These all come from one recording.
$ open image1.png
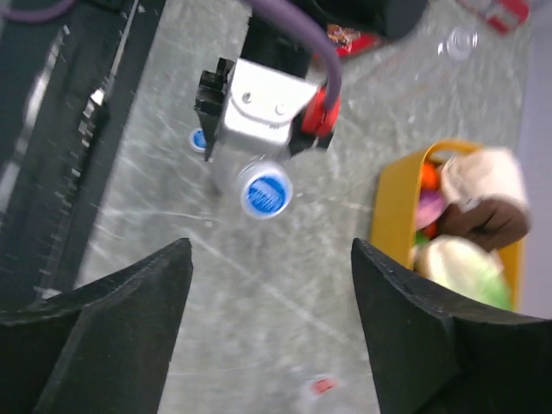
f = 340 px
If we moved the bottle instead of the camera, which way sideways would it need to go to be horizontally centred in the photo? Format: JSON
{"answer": "left"}
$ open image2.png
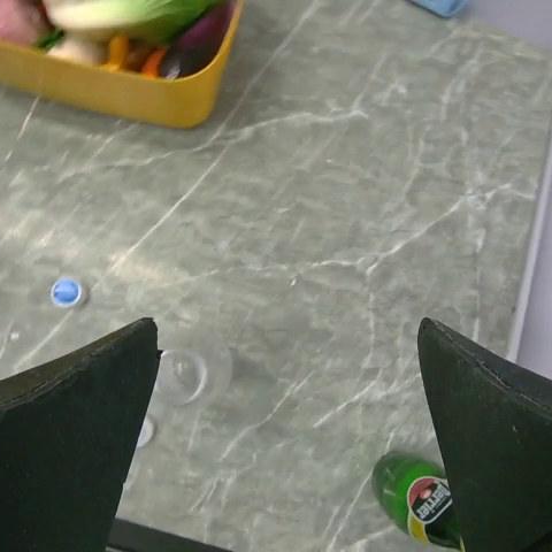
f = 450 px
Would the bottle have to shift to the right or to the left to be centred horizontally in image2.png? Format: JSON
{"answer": "left"}
